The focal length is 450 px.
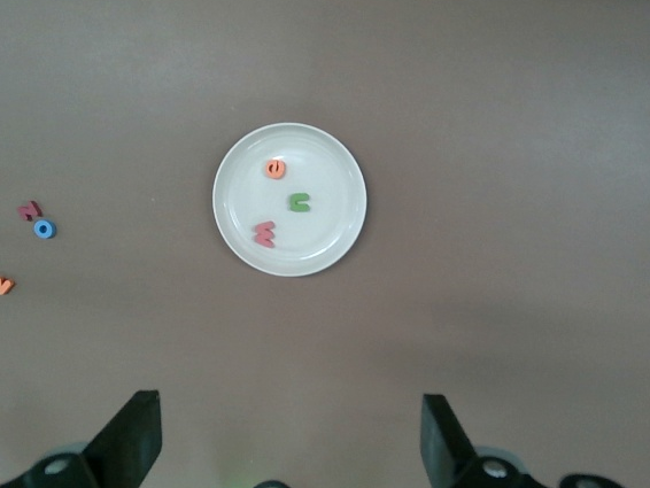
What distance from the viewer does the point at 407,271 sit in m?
0.61

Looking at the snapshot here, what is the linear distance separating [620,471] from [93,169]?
0.88 metres

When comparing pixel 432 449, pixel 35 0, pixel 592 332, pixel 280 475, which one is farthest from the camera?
pixel 280 475

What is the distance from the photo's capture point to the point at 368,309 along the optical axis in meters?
0.63

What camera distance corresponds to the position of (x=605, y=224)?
597mm

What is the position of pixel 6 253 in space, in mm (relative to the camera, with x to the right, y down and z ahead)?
(-451, 13, 622)

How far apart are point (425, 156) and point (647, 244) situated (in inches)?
12.92

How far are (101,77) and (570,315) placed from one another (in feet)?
2.34

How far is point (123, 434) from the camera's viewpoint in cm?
12.2

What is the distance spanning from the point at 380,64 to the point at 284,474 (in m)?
0.61

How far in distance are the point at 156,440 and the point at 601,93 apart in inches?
25.27

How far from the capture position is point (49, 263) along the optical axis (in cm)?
62.4

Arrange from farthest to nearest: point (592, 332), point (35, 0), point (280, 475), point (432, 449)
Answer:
point (280, 475) > point (592, 332) > point (35, 0) > point (432, 449)

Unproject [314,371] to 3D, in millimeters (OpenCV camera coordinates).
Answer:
(-16, 185, 647)

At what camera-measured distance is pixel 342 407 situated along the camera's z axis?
657 mm

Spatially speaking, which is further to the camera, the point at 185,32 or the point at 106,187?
the point at 106,187

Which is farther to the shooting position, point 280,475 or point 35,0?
point 280,475

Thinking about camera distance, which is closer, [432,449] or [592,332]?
[432,449]

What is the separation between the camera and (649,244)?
601 mm

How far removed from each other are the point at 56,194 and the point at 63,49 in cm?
18.9

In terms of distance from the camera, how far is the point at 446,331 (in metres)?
0.63

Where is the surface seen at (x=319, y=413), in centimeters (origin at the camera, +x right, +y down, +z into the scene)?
(-0.8, 25.3, 66.0)

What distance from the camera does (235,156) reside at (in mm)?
570
